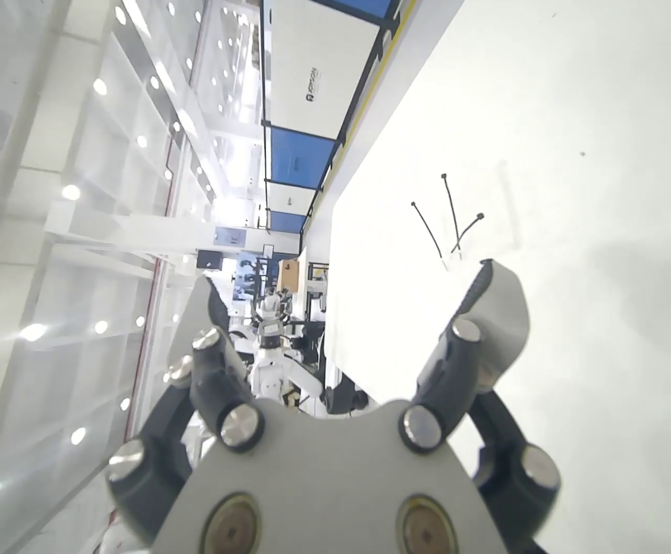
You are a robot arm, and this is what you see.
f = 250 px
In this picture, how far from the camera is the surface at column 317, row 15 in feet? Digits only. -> 6.0
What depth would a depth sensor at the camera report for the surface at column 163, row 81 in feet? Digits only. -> 14.5
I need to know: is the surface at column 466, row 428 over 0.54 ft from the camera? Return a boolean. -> true
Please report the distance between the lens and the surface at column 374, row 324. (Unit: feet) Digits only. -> 1.7
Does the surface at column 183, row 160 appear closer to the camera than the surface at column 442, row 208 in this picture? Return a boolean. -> false
